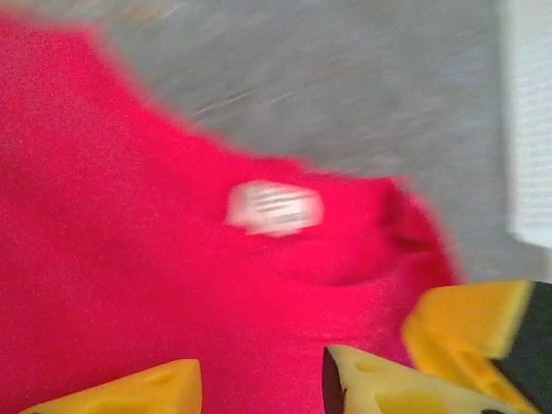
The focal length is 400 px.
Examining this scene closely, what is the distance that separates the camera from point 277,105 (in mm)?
213

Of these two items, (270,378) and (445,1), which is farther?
(445,1)

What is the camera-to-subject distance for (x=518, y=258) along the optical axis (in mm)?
471

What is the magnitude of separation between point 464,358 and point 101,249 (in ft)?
0.455

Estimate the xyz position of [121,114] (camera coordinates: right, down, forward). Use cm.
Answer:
(-5.9, -3.5, 14.9)

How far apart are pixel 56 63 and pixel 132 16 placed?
39 mm

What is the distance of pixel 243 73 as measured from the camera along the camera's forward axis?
0.197 m

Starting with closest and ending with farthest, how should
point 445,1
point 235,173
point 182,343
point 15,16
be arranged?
point 15,16, point 182,343, point 235,173, point 445,1

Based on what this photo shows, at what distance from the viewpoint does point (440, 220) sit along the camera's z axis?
0.339 meters

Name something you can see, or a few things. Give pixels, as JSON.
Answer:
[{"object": "small pale tag", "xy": [274, 207]}]

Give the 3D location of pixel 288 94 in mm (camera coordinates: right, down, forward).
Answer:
(7, -61, 218)

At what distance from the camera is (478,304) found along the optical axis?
15.1 centimetres

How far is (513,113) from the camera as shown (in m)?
0.442

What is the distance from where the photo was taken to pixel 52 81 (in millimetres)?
134

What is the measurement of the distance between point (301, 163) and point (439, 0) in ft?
0.774

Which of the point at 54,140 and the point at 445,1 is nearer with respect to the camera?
the point at 54,140

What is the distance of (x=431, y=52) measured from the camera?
1.109 feet
